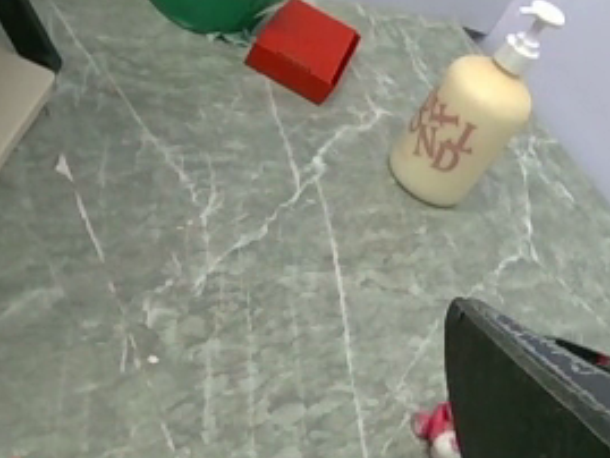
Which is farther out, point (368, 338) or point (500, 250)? Point (500, 250).
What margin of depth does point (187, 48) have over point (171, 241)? 7.1 inches.
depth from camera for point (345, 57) 33.8 inches.
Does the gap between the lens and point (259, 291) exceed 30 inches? No.
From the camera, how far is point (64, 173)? 23.7 inches.
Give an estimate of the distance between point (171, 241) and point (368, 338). 6.1 inches.
